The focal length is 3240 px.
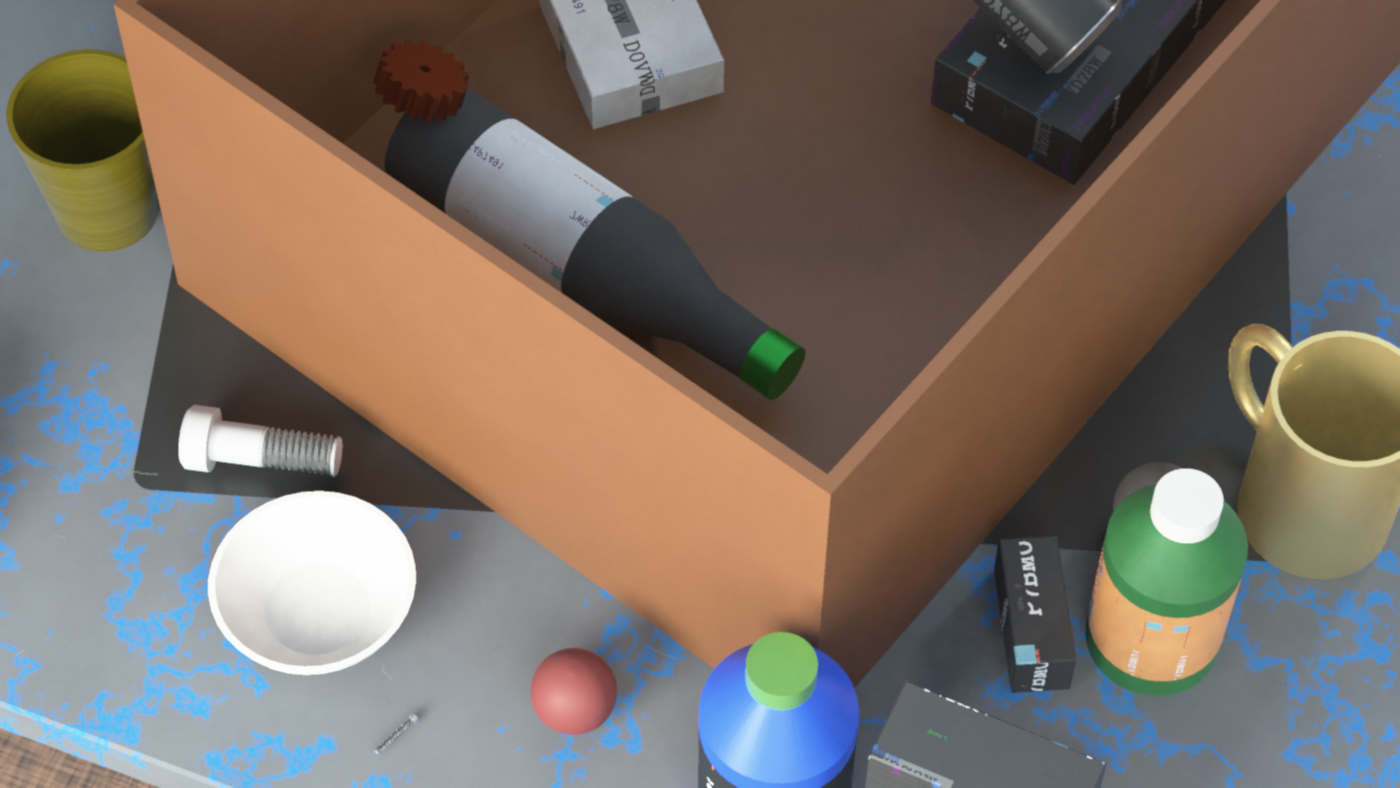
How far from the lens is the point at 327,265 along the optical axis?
147.7cm

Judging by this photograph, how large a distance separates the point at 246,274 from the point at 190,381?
7.2 centimetres

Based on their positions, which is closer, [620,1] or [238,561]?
[238,561]

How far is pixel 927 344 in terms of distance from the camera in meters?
1.598

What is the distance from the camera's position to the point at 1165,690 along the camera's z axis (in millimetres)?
1495

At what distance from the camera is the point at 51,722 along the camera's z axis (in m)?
1.489

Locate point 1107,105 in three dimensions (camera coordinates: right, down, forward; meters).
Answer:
(0.205, -0.145, 1.630)

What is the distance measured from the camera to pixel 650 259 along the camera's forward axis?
1557 millimetres

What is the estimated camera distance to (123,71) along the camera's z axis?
5.222ft

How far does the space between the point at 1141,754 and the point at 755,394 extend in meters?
0.260

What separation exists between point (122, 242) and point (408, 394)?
0.200 metres

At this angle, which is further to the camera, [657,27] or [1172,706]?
[657,27]

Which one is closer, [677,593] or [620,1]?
[677,593]

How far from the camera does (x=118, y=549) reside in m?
1.537

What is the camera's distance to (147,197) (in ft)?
5.275

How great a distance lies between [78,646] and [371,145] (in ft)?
1.026

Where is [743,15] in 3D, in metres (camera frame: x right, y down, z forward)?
(0.023, -0.200, 1.708)
